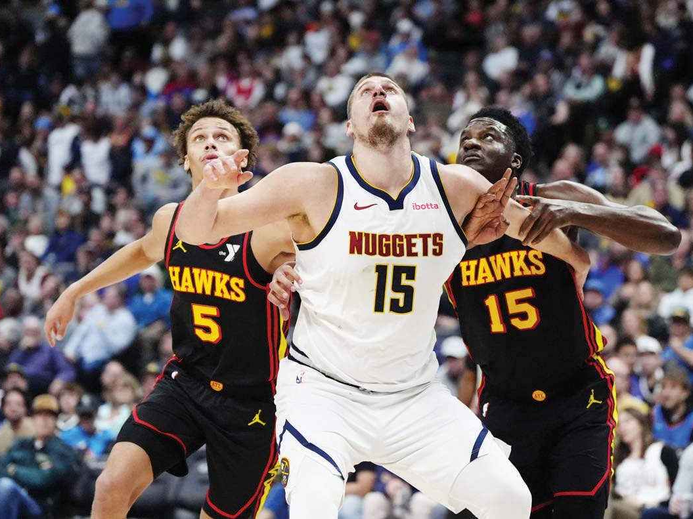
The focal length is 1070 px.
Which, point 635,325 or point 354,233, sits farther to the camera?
point 635,325

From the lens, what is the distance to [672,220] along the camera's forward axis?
13.0 metres

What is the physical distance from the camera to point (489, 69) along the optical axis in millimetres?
17646

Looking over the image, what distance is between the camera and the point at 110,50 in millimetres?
21885

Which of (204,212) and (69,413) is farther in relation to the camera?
(69,413)

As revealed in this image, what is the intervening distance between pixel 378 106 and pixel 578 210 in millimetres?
1140

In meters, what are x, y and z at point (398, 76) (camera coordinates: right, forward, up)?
(0.84, 17.23, 2.96)

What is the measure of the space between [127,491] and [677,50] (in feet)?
40.5

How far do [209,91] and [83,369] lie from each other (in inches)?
286

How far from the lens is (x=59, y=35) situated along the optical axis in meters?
22.1

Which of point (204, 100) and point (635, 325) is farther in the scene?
point (204, 100)

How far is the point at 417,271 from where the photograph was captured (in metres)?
5.27

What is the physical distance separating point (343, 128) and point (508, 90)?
264 centimetres

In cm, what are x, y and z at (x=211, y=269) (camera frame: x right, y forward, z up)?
(-81, 638, -6)

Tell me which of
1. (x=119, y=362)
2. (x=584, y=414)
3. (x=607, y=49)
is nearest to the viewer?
(x=584, y=414)

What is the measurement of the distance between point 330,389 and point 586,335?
168 centimetres

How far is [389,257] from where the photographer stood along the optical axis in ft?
17.2

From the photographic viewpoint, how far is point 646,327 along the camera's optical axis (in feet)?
38.6

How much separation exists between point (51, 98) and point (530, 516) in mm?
17458

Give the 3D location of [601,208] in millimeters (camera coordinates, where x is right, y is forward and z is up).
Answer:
(1328, 5540, 264)

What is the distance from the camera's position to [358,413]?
17.4 feet

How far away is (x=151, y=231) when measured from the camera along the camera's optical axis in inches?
270

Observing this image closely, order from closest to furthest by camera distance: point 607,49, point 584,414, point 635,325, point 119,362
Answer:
point 584,414, point 635,325, point 119,362, point 607,49
